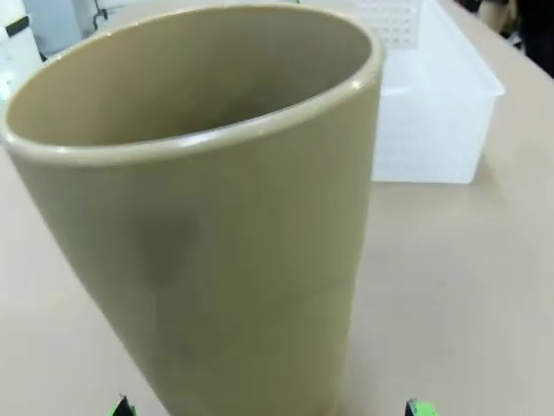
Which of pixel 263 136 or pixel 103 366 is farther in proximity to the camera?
pixel 103 366

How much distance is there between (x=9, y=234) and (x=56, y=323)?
0.369ft

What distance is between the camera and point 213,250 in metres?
0.083

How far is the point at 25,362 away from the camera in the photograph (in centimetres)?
22.7

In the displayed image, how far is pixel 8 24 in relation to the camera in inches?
27.91

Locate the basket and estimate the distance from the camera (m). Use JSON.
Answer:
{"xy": [436, 104], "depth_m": 0.273}

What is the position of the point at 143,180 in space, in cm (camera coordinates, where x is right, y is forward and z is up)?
(-2.0, 7.2, 0.4)

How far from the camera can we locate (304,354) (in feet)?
0.377

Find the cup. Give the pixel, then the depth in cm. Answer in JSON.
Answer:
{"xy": [211, 236], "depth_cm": 8.1}

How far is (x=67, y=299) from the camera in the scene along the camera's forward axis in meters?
0.263

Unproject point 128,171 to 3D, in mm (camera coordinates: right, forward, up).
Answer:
(-22, 71, 6)

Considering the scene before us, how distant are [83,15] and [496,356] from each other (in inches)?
166.33

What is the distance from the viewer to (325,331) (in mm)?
115

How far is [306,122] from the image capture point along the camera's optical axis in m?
0.075

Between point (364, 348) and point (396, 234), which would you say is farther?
point (396, 234)

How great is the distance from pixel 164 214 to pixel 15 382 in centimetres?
20.6

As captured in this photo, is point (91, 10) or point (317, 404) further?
point (91, 10)

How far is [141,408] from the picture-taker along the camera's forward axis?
0.665 feet

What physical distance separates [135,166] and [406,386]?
0.177 metres
